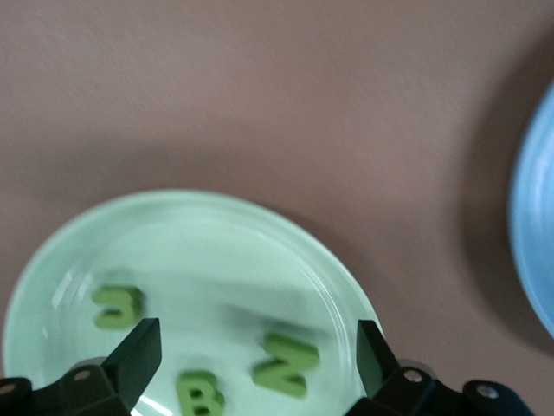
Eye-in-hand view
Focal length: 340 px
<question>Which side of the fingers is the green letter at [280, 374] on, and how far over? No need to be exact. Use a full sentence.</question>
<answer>The left/right gap between the gripper fingers and the green letter at [280, 374] measures 1 cm to the right.</answer>
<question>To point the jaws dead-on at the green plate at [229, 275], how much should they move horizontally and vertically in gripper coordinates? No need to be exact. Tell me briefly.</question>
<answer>Move 2 cm to the left and 3 cm up.</answer>
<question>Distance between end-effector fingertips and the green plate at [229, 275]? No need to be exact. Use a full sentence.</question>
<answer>The straight-line distance between the gripper tips and the green plate at [229, 275] is 4 cm.</answer>
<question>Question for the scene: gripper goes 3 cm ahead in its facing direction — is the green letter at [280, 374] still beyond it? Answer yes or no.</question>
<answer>No</answer>
